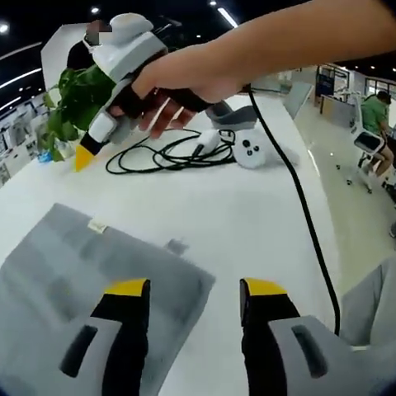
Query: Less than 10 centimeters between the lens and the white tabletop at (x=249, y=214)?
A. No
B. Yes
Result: A
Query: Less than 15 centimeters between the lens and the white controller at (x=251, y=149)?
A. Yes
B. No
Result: B
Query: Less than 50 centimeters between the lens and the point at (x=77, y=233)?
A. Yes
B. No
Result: A
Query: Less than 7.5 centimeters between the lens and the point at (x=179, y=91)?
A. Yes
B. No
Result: B
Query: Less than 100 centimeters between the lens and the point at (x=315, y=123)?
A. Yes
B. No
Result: B
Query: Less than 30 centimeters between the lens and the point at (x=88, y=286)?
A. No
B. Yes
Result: B
